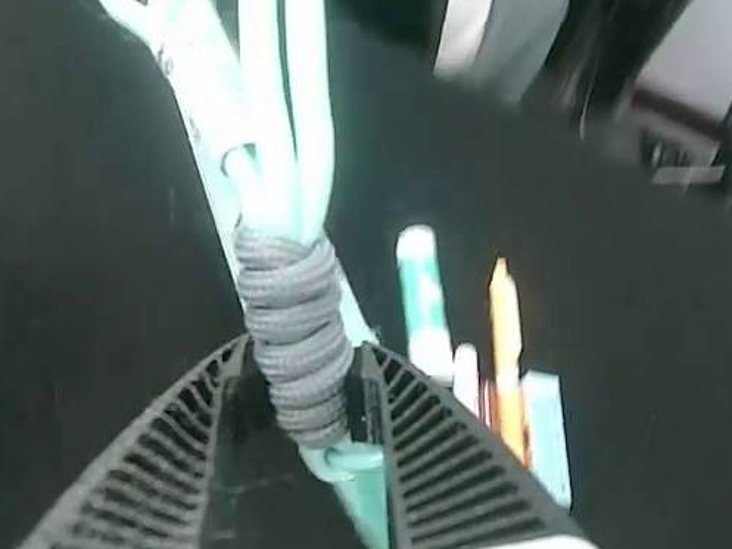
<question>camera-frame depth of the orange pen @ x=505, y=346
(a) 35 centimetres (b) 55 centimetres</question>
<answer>(a)</answer>
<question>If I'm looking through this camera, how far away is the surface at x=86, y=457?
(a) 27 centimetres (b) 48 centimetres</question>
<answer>(a)</answer>
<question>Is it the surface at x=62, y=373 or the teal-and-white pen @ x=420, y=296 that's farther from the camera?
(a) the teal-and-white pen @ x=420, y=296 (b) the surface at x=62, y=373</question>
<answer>(a)</answer>
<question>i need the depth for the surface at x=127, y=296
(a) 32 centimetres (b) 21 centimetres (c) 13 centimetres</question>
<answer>(a)</answer>
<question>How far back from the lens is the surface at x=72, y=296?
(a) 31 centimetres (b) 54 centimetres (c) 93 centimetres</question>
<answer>(a)</answer>
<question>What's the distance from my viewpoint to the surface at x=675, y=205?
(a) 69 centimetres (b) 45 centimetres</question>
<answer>(b)</answer>
